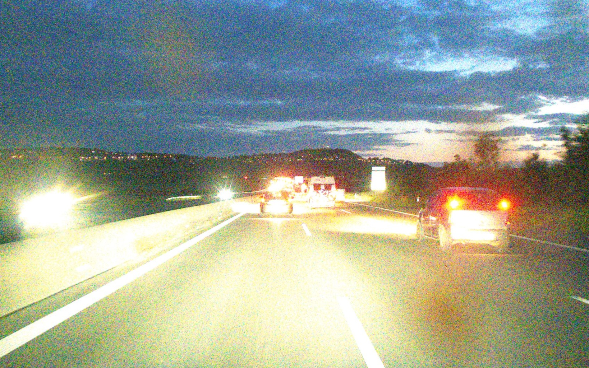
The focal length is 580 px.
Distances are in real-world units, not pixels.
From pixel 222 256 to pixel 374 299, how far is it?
5.77 meters

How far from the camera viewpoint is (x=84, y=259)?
10.0 meters

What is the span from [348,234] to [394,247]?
4.87 meters

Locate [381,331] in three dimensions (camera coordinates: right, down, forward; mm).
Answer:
(962, 1559, 6393)

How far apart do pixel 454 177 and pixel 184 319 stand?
53.9m

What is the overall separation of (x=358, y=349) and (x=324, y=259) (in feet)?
23.9

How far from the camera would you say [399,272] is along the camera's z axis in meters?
11.2

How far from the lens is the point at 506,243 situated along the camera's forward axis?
1346 cm

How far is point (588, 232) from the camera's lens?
21854mm

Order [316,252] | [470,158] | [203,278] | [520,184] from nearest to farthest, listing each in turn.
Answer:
[203,278] < [316,252] < [520,184] < [470,158]

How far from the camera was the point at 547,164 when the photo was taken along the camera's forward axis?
3911cm

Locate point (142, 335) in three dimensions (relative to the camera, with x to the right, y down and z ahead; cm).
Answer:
(-160, 152, 610)

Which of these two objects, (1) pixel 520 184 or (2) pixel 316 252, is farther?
(1) pixel 520 184

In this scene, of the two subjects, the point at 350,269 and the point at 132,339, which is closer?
the point at 132,339

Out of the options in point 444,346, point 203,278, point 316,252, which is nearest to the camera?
point 444,346

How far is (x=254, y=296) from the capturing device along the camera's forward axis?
857cm

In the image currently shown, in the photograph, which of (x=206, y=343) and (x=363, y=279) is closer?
(x=206, y=343)

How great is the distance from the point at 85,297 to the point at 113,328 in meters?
2.00

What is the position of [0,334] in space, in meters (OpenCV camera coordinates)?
(-3.12, 1.53, 6.15)

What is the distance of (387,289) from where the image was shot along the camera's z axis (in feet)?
30.0

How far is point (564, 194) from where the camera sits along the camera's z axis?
3404 cm

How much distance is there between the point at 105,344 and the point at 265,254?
8351 millimetres

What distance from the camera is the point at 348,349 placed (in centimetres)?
573
